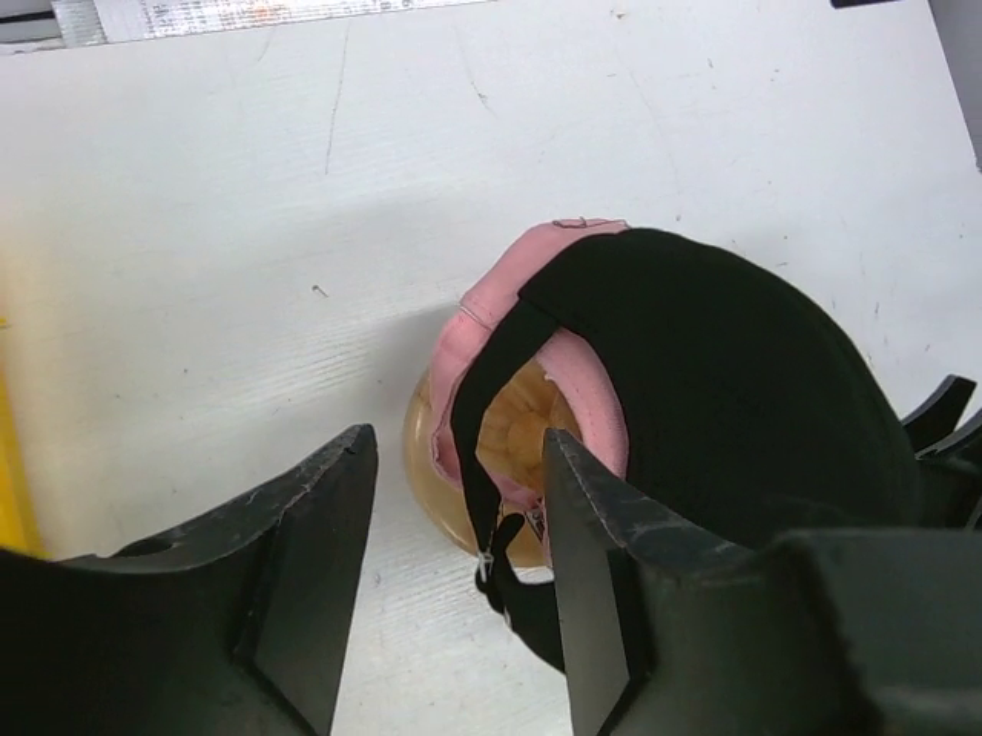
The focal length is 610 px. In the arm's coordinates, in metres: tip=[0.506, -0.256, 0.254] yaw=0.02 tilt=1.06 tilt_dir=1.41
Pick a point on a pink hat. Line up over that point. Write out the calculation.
Pink hat: at (571, 364)
Going straight down, the gripper lands at: (359, 453)
Error right in the image ≈ 0.039 m
Error up in the image ≈ 0.024 m
Image right, in the arm's axes = (cos(yaw), sin(yaw)) = (cos(0.02), sin(0.02)) = (1.000, 0.020)
Image up, in the arm's axes = (-sin(yaw), cos(yaw)) = (-0.020, 1.000)
Move = error right × image right + error up × image up = 0.039 × (1.000, 0.020) + 0.024 × (-0.020, 1.000) = (0.039, 0.025) m
Target = tip + move = (0.506, -0.256) + (0.039, 0.025) = (0.545, -0.231) m
Distance to move = √(0.039² + 0.025²) = 0.046 m
Lined up before the move (within 0.02 m)? 0.046 ≥ 0.02, so no
